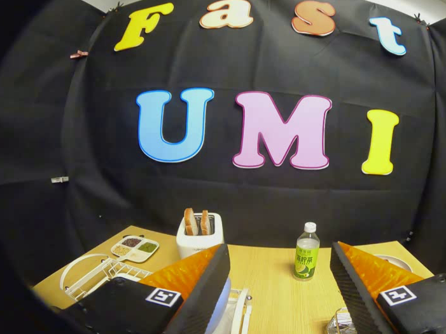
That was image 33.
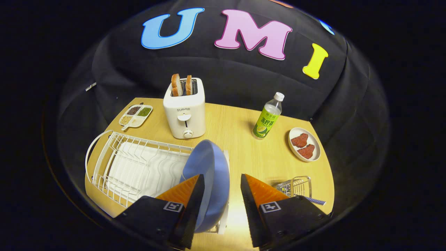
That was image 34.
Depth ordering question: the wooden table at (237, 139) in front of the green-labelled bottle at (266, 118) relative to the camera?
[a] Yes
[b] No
b
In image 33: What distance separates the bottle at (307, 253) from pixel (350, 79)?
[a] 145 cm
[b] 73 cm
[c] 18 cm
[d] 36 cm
b
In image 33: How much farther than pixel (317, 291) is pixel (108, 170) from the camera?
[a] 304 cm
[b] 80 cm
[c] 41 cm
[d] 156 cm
c
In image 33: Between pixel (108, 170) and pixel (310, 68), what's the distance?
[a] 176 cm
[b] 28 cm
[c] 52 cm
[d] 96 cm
d
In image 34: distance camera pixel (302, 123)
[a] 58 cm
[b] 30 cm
a
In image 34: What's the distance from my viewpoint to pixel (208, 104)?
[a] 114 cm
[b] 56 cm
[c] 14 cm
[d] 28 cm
b
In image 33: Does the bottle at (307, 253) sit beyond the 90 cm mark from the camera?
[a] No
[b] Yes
a
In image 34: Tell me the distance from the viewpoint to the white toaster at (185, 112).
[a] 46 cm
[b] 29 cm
b
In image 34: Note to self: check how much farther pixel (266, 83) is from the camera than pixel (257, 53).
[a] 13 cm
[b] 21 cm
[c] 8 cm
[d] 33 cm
a
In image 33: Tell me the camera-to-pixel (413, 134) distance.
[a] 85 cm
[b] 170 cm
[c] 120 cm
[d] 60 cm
d
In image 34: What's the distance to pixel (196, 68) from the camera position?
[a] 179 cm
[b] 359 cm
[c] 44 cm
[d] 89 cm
c
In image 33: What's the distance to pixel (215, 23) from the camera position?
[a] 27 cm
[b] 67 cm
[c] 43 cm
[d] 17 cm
b
